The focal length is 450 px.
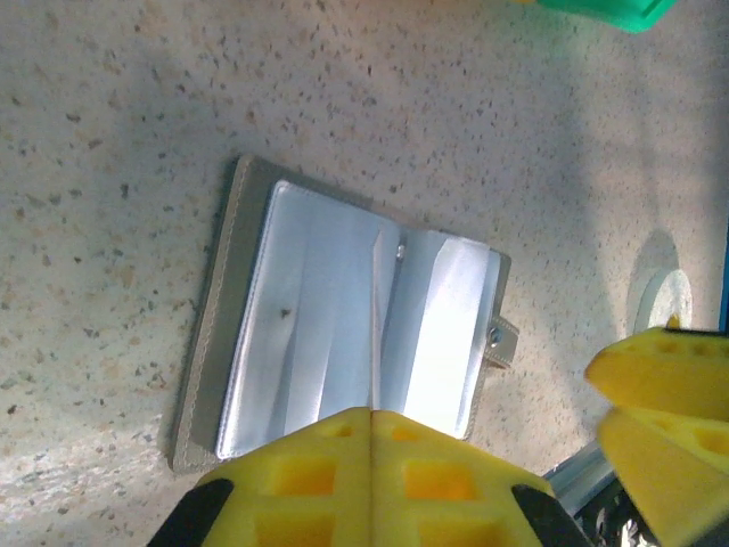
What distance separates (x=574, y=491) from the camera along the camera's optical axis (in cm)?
33.7

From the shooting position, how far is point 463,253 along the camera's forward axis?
19.6cm

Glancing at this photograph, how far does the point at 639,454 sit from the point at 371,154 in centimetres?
14.2

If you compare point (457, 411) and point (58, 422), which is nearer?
point (58, 422)

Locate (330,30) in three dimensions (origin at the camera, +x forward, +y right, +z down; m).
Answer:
(0.164, -0.013, -0.091)

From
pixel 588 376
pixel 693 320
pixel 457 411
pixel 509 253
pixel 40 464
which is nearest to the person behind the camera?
pixel 40 464

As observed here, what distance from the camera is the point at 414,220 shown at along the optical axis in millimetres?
200

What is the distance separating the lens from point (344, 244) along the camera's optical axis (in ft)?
0.547

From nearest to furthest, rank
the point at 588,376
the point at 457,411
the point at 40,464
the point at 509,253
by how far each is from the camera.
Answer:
the point at 40,464 → the point at 588,376 → the point at 457,411 → the point at 509,253

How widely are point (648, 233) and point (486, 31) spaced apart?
0.255m

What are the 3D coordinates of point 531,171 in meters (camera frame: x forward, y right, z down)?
(0.255, 0.096, -0.059)

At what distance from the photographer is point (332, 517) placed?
56mm

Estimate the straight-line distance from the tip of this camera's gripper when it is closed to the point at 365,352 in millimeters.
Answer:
85

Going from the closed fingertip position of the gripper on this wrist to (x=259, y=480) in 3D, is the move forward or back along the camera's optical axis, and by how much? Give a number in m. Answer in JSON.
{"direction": "back", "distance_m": 0.029}

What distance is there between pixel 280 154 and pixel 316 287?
0.161 ft

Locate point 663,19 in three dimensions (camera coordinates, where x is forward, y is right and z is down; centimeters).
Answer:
(35.2, 23.9, -20.2)

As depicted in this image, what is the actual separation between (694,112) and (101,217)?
0.504m

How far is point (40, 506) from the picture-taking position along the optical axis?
122mm

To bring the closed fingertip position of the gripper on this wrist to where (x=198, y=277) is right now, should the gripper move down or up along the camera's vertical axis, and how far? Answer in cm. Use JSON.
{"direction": "up", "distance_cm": 3.3}

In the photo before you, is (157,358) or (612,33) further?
(612,33)

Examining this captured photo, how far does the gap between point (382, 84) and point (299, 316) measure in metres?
0.100

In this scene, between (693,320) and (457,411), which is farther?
(693,320)

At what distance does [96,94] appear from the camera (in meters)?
0.120

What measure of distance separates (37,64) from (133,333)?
0.075 metres

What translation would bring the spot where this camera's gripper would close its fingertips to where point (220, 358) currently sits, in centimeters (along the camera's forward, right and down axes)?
(4.9, -4.8, -0.7)

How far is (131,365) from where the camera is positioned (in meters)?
0.133

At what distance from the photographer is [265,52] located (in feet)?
0.491
